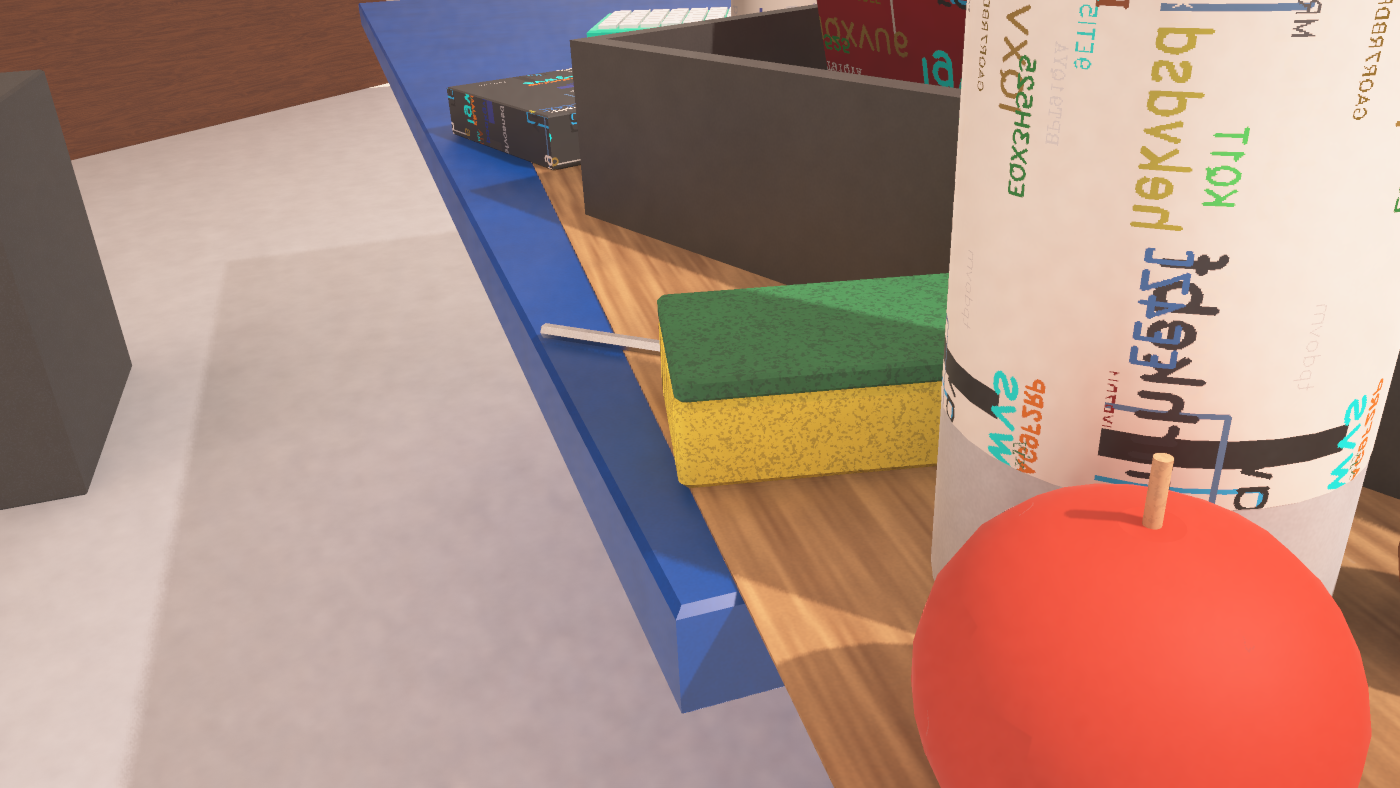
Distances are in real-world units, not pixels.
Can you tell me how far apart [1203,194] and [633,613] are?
1.126 meters

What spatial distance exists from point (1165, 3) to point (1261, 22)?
0.040 ft

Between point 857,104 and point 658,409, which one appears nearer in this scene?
point 658,409

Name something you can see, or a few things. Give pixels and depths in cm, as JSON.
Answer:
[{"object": "sponge", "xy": [803, 378], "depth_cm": 25.0}]

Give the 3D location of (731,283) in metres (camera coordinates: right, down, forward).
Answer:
(0.012, -0.040, 0.391)

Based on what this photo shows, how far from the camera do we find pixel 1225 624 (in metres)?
0.129

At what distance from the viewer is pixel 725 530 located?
0.245 metres

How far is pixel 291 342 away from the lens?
2012mm

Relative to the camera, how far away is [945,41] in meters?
0.415

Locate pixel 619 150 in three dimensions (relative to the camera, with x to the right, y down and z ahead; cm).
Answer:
(-3.3, -10.1, 44.3)

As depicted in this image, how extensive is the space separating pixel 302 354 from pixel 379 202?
40.67 inches

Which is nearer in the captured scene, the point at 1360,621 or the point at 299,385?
the point at 1360,621

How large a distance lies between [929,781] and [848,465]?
98 mm

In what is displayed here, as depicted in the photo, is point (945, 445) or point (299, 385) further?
point (299, 385)

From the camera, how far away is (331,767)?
103.4cm

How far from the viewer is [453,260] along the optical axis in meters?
2.412

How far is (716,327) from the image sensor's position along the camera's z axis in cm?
27.6

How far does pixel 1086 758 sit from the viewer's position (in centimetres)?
12.8
